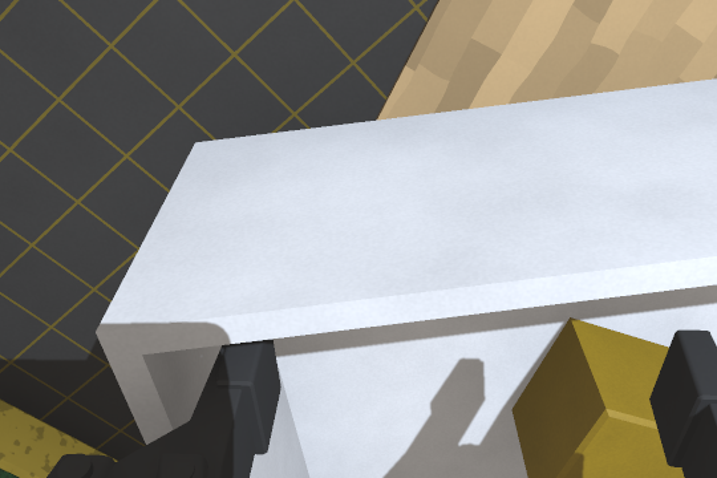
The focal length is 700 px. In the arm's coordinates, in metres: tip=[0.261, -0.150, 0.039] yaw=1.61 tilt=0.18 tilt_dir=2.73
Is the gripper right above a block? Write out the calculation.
Block: pixel (592, 408)
Spot straight below the gripper: (441, 209)
Error right in the picture ≈ 0.037 m
Error up in the picture ≈ -0.040 m
Picture right, in the arm's axes = (cos(yaw), sin(yaw)) = (cos(1.61), sin(1.61)) = (-0.039, 0.999)
Picture up, in the arm's axes = (-sin(yaw), cos(yaw)) = (-0.999, -0.039)
Move = error right × picture right + error up × picture up = 0.037 × (-0.039, 0.999) + (-0.040) × (-0.999, -0.039) = (0.039, 0.039) m
Goal = tip + move = (0.261, -0.150) + (0.039, 0.039) = (0.300, -0.111) m
Distance to move = √(0.039² + 0.039²) = 0.055 m
Lined up (within 0.02 m)? 0.055 ≥ 0.02, so no
